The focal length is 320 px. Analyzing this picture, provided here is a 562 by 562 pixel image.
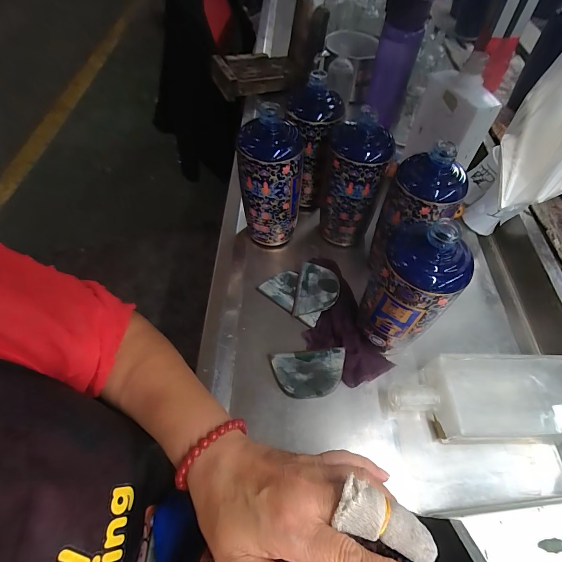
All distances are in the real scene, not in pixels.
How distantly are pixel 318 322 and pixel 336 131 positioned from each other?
9.88 inches

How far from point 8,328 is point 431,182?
0.39m

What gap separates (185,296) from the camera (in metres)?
1.18

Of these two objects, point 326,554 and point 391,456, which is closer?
point 326,554

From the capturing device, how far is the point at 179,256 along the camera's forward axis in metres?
1.30

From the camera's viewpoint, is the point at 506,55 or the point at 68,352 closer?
the point at 68,352

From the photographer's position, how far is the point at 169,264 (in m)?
1.28

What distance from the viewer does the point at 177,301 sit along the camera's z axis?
1187 mm

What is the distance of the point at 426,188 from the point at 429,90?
22.9 centimetres

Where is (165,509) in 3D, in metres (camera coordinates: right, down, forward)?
(-0.102, 0.204, 0.277)

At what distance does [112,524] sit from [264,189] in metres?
0.35

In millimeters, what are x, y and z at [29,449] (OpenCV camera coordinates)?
(-149, 101, 192)

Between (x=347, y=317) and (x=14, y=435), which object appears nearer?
(x=14, y=435)

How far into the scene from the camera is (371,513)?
17.9 cm

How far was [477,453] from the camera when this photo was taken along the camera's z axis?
0.33 m

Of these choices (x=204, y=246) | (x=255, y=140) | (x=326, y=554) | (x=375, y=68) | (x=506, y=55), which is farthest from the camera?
(x=204, y=246)

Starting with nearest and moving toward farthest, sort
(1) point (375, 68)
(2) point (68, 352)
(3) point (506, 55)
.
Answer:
(2) point (68, 352)
(3) point (506, 55)
(1) point (375, 68)

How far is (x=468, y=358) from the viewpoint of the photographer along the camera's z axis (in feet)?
1.14

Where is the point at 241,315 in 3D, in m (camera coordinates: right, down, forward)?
(-0.052, 0.048, 0.432)

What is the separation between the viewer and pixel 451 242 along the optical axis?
0.852 ft

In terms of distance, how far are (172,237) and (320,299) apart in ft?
3.55

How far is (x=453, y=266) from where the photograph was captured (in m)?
0.27

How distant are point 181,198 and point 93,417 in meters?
1.64
